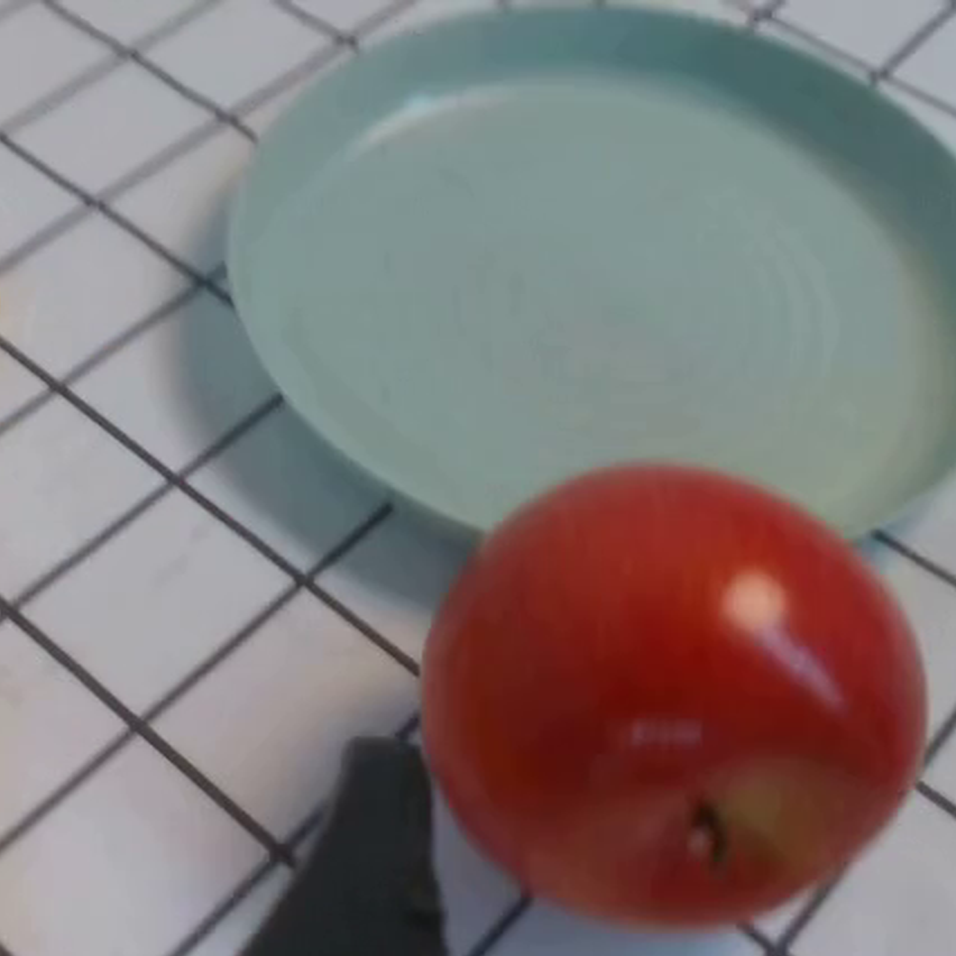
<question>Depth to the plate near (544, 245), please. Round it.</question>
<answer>33 centimetres.</answer>
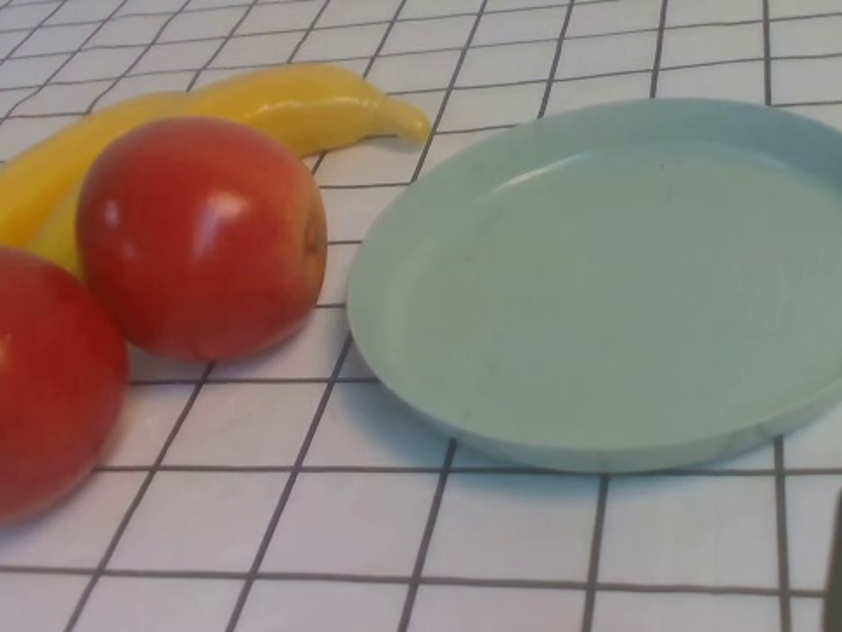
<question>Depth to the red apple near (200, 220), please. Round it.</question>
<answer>32 centimetres.</answer>
